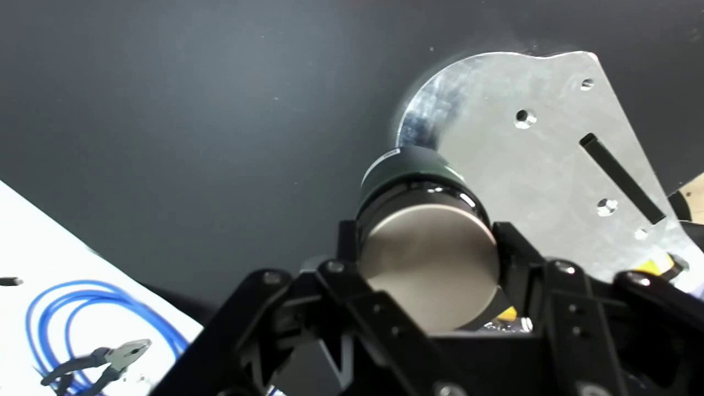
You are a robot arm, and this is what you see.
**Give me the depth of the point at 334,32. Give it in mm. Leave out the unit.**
314

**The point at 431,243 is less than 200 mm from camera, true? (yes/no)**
Yes

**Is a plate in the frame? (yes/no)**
Yes

